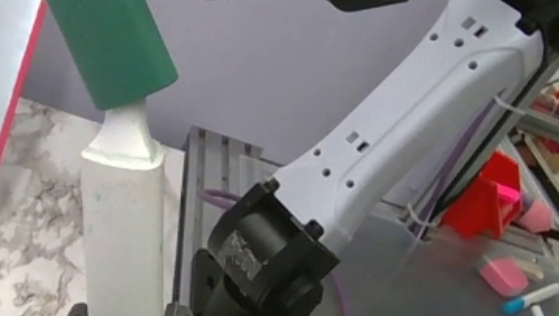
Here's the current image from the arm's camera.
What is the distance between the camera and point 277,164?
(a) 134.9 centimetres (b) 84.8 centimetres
(b) 84.8 centimetres
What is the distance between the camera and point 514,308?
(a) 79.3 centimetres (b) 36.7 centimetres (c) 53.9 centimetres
(a) 79.3 centimetres
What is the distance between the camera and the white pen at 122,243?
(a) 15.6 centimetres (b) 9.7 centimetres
(b) 9.7 centimetres
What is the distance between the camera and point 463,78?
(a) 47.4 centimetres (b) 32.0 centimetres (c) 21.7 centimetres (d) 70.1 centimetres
(a) 47.4 centimetres
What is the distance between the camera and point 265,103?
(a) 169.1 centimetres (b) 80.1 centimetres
(b) 80.1 centimetres
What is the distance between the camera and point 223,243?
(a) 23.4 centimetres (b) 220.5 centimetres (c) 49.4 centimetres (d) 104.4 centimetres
(c) 49.4 centimetres
